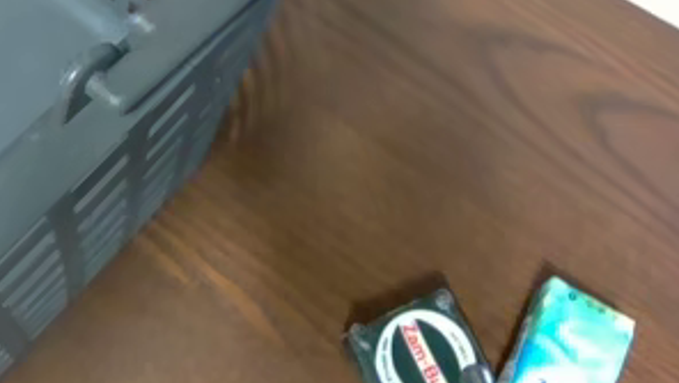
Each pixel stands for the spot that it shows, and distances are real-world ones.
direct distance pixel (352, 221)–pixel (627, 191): 18.4 cm
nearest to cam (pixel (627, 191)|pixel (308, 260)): Pixel (308, 260)
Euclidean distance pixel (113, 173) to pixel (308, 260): 21.6 cm
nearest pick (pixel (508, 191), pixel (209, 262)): Pixel (209, 262)
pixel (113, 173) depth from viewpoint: 24.0 cm
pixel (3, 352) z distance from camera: 30.4 cm
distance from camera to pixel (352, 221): 45.9 cm
